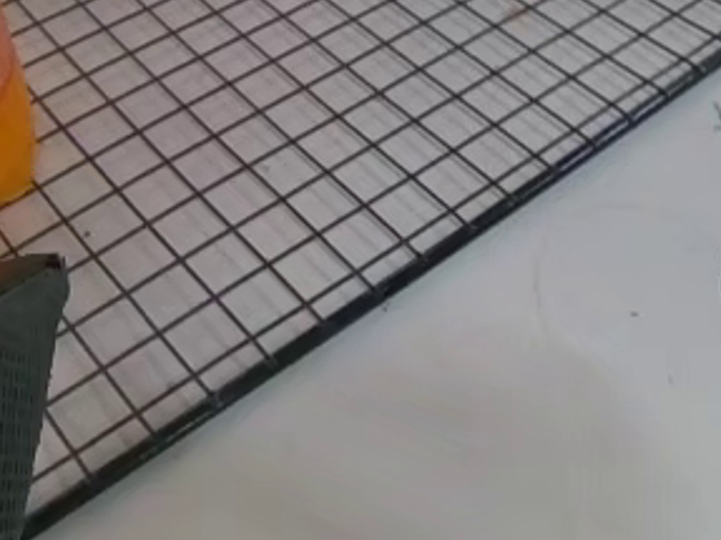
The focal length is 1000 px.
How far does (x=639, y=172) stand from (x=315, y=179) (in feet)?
0.230

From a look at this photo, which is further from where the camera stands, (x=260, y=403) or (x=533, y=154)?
(x=533, y=154)

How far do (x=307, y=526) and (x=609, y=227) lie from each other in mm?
88

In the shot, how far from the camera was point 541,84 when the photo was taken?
23.5cm

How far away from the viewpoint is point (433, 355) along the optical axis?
190 millimetres

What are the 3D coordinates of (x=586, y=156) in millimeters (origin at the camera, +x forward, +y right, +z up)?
(221, 49, 25)

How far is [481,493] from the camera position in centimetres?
17.3

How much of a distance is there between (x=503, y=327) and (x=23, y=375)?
117 millimetres

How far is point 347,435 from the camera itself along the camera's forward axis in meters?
0.179

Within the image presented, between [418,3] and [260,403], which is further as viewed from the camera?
[418,3]

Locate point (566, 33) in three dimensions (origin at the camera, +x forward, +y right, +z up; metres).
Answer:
(0.246, 0.051, 0.059)

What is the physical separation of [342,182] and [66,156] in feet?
0.208

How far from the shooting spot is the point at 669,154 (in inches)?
8.70

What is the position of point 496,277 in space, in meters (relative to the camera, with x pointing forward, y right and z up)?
(0.201, 0.027, -0.001)

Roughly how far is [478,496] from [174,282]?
0.238 ft

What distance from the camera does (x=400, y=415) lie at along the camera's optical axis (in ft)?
0.597

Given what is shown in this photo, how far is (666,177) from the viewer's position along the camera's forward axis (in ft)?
0.711

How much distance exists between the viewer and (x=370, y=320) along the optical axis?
7.65 inches

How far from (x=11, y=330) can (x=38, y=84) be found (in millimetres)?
162

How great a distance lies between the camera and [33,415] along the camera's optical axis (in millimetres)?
96
